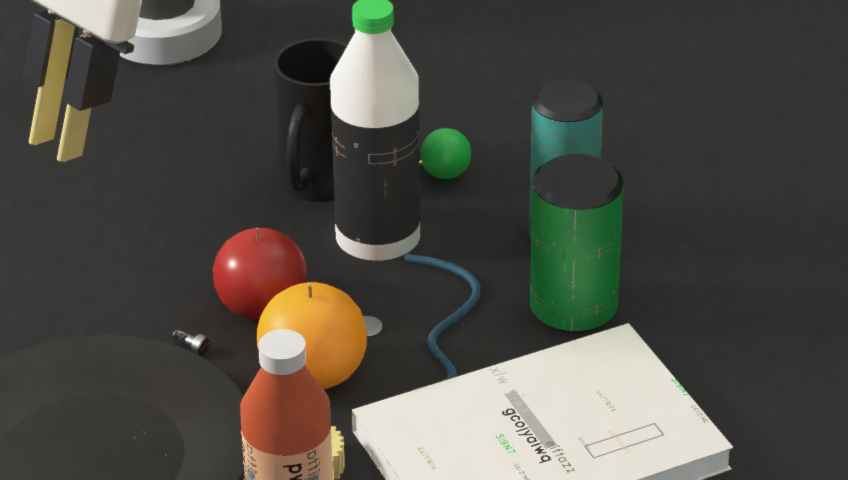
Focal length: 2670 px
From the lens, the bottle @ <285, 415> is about 1.7 m away.
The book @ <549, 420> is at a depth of 1.9 m.
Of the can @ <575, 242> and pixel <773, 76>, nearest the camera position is the can @ <575, 242>.
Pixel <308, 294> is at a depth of 1.9 m.
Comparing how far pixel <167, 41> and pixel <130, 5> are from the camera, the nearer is pixel <130, 5>.
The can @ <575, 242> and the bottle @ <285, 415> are 0.3 m apart.
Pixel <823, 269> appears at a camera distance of 2.0 m.
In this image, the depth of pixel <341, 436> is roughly 1.9 m.
